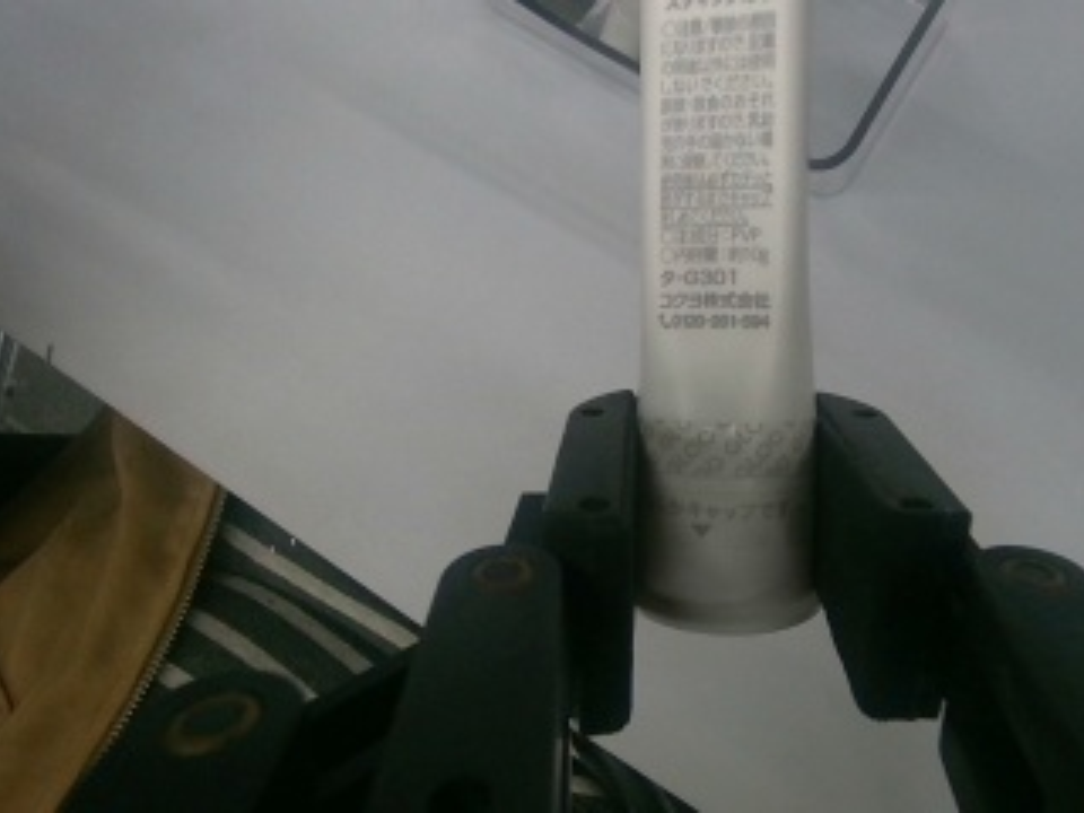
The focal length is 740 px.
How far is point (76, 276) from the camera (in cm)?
28.6
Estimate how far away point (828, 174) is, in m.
0.212
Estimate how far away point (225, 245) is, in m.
0.266
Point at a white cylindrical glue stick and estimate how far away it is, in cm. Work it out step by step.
Pixel: (726, 381)
Opposite edges: (645, 316), (807, 316)
Size in pixels = 807 − 645 = 162 px
Real size ≈ 1.9 cm
Depth = focal length × real size ÷ size in pixels = 740 × 1.9 ÷ 162 = 8.7 cm
